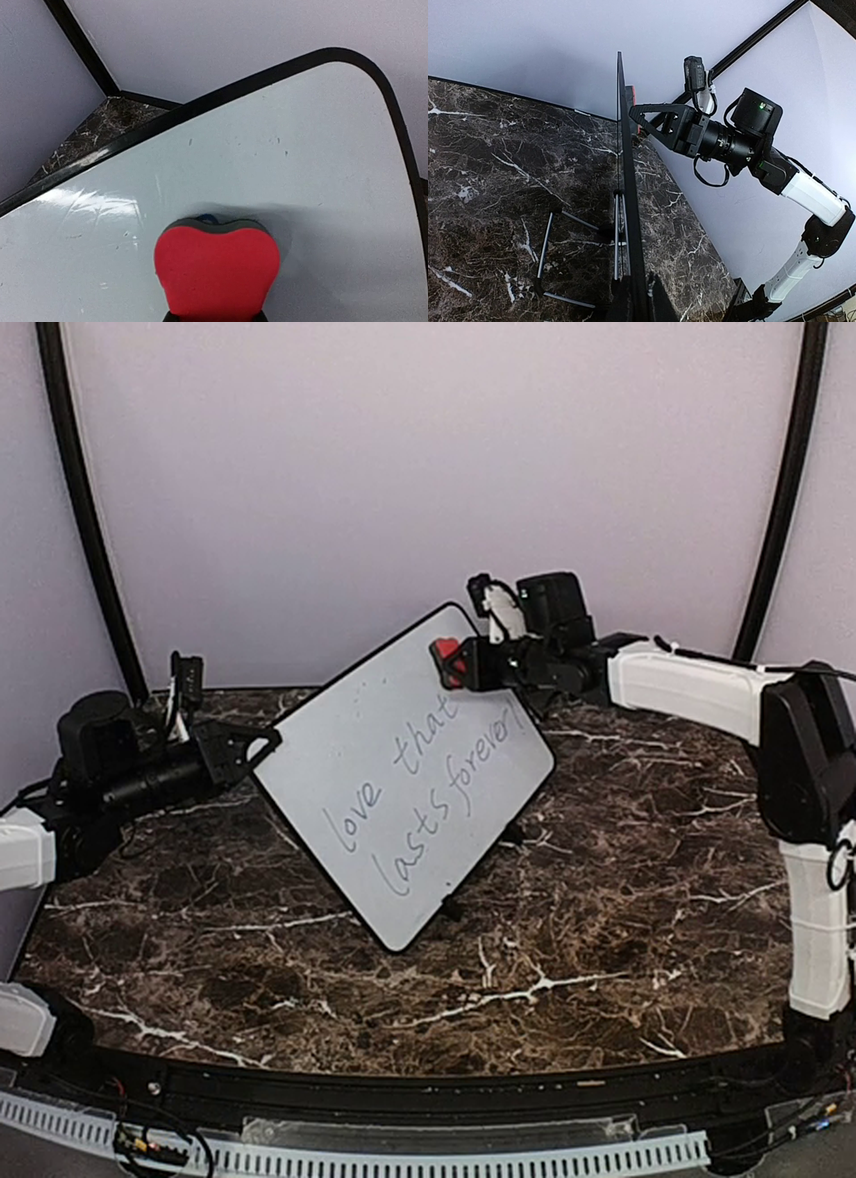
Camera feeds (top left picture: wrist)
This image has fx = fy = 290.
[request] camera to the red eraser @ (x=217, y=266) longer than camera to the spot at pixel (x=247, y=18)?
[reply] no
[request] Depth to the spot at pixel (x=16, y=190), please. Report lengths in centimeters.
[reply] Maybe 57.3 cm.
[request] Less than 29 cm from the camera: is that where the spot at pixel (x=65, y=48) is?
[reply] no
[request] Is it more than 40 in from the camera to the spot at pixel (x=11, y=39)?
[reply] no
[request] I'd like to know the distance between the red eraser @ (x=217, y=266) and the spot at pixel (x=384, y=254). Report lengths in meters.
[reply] Close to 0.071 m.
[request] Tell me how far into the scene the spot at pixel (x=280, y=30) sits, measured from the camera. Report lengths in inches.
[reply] Roughly 11.9 in from the viewpoint.
